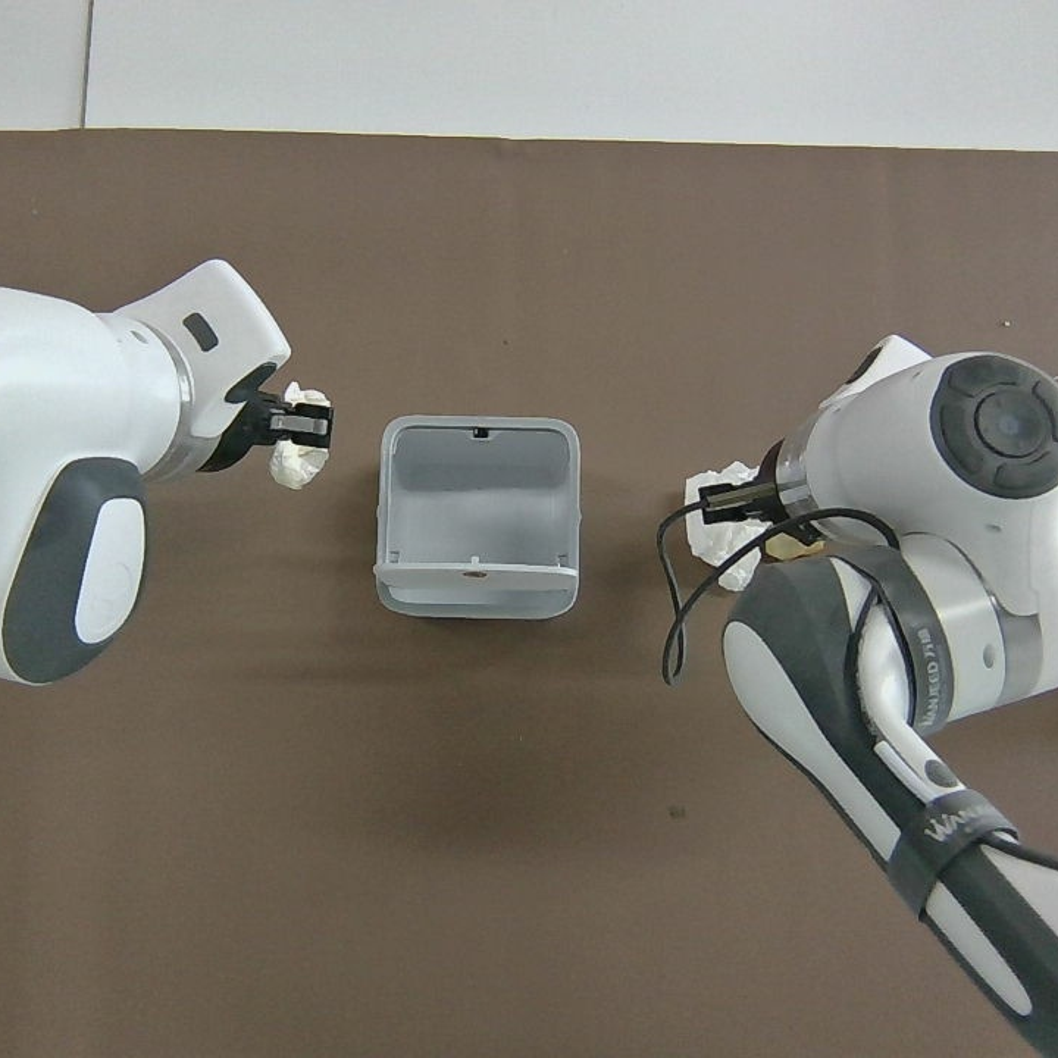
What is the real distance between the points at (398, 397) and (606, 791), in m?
0.39
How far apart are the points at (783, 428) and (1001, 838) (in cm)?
53.4
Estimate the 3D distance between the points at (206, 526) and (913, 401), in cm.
61.5
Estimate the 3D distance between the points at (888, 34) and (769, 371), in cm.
35.8
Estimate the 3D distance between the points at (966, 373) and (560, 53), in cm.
63.3
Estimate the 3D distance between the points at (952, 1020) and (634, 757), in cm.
33.4
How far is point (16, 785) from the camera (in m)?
0.84
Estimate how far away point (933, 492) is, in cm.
47.1
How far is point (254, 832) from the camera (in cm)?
84.7
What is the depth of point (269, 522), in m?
0.89
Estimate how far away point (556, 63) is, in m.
0.95
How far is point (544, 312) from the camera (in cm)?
90.7
